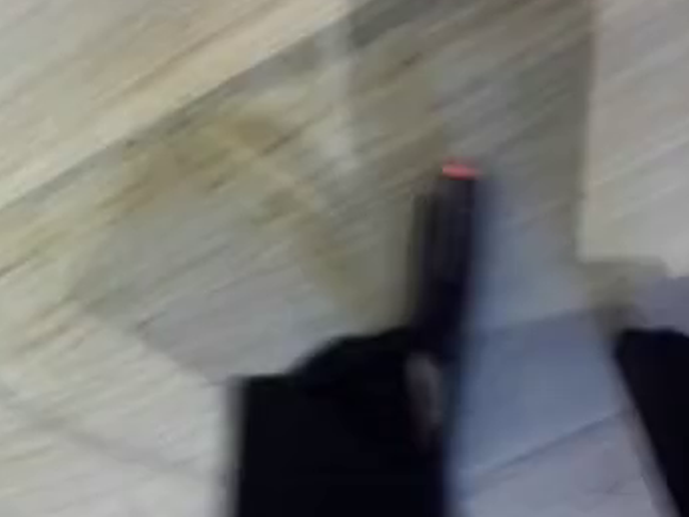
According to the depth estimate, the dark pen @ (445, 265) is 0.188 m from the camera.
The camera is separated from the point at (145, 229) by 0.190 m.
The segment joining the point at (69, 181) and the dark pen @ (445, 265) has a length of 0.098 m.
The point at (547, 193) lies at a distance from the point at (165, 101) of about 0.098 m.
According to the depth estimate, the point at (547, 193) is 0.188 m from the camera.
